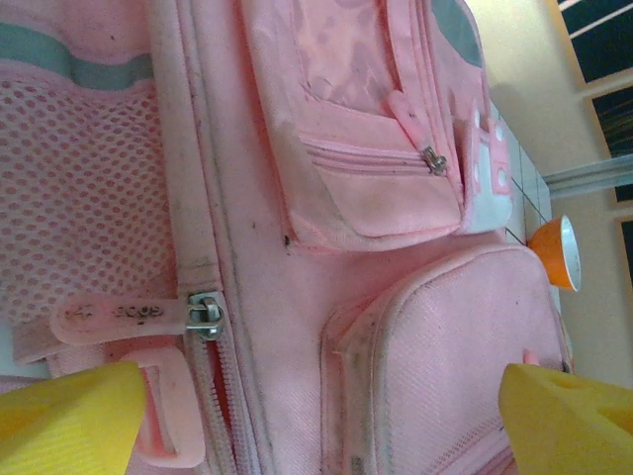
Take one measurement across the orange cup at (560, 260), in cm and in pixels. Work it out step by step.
True span ~ 10.3 cm
Edge pixels: (545, 224), (573, 289)
Span in the image = sqrt((573 - 545)**2 + (289 - 224)**2) = 71 px
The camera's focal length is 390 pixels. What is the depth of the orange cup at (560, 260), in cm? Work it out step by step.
Distance from the camera = focal length * true span / span in the image = 390 * 10.3 / 71 = 56.6 cm
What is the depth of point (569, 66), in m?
0.572
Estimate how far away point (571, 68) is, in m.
0.576
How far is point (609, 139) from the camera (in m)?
0.718
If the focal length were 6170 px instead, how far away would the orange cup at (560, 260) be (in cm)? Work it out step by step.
Distance from the camera = focal length * true span / span in the image = 6170 * 10.3 / 71 = 895.1 cm
